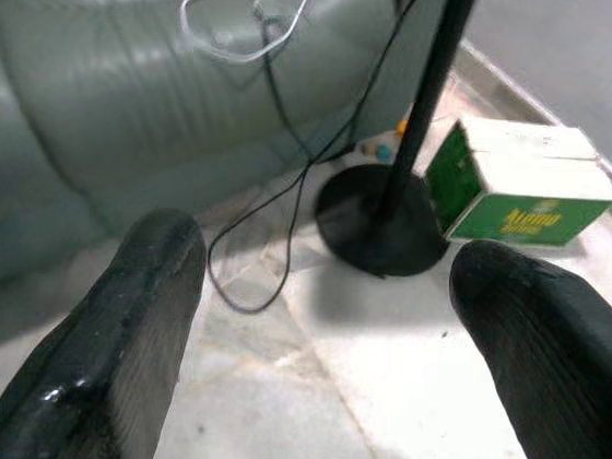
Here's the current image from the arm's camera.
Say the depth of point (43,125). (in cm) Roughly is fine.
Around 50 centimeters
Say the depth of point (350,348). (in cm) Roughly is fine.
Around 78 centimeters
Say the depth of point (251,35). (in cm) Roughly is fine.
Around 57 centimeters
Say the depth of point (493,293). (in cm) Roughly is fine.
Around 9 centimeters
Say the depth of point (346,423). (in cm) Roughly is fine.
Around 72 centimeters
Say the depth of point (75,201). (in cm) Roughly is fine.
Around 62 centimeters
